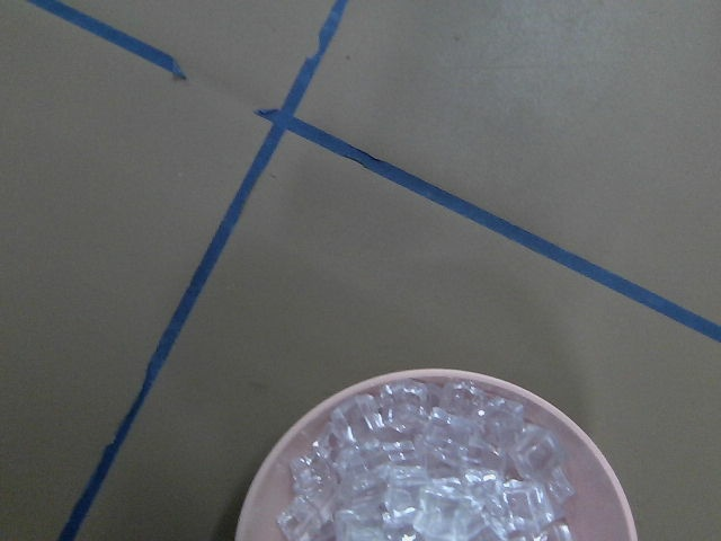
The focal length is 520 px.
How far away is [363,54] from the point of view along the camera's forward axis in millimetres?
357

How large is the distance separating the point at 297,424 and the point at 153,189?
20.0 cm

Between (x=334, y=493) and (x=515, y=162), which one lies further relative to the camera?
(x=515, y=162)

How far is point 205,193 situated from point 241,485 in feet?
0.665

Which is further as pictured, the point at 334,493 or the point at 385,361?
the point at 385,361

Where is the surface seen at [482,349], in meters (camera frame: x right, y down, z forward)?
(0.082, 0.055, 0.354)

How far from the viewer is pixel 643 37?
1.153 feet

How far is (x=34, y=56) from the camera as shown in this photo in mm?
363

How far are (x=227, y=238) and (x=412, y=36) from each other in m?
0.188

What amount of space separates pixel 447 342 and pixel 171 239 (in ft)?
0.665

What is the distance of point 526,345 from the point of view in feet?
1.160

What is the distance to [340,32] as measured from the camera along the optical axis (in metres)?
0.357

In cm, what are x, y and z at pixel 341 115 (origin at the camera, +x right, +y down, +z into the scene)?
(-1.4, -10.5, 35.7)

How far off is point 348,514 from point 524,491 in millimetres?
103

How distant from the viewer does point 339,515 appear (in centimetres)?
30.6

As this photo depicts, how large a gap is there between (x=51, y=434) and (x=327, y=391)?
7.70 inches

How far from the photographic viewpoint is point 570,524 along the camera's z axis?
0.301m

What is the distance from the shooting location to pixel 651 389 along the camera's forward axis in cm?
35.2

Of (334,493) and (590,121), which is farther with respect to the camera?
(590,121)

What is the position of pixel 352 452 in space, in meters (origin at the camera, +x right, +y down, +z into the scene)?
(-0.006, 0.108, 0.307)

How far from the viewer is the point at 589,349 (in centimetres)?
35.3
